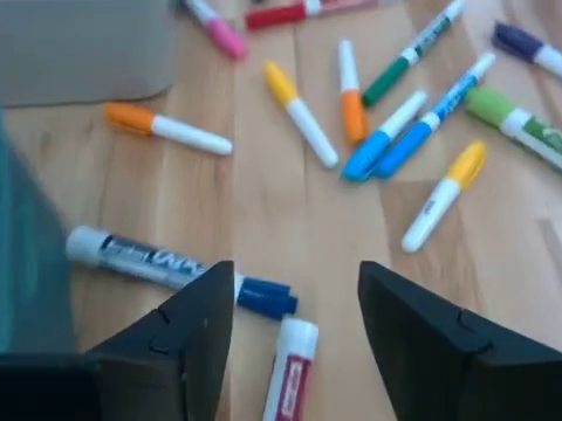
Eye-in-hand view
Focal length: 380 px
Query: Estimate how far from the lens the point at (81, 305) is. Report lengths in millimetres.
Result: 191
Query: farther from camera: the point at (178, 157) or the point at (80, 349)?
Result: point at (178, 157)
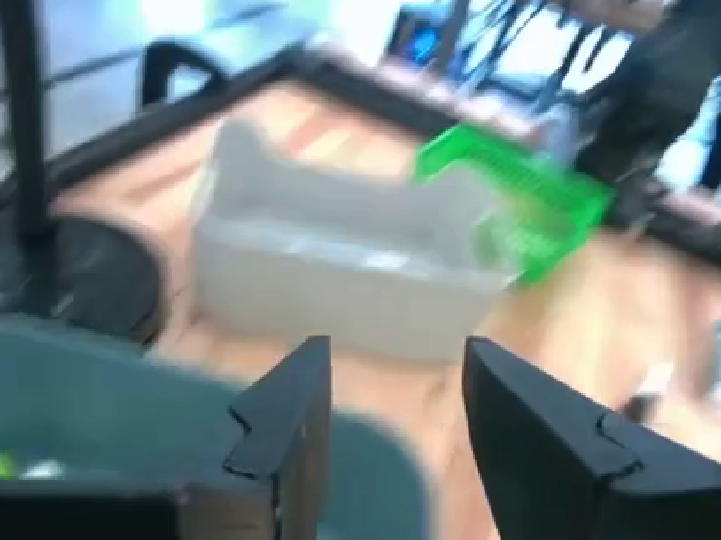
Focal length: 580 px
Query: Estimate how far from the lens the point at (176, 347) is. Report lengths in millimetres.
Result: 343
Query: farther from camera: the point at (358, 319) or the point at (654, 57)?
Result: point at (654, 57)
